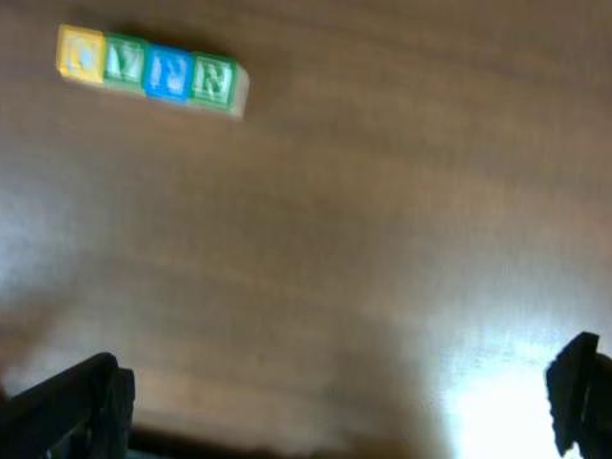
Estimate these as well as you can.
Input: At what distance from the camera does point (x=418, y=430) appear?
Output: About 33 cm
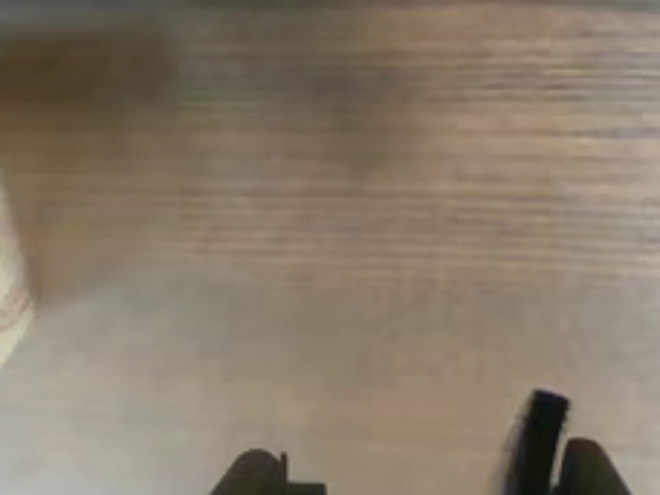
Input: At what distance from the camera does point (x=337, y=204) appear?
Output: About 13 cm
